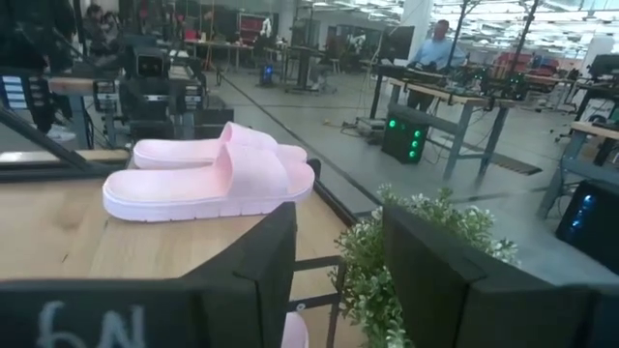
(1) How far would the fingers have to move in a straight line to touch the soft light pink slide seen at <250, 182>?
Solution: 26.6 centimetres
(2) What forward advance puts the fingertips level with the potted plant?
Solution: 12.5 centimetres
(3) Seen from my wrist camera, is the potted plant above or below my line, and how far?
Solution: down by 14.9 centimetres
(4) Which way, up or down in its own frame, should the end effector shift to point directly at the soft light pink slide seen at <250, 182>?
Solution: down
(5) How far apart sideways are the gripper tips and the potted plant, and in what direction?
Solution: right by 4.5 centimetres
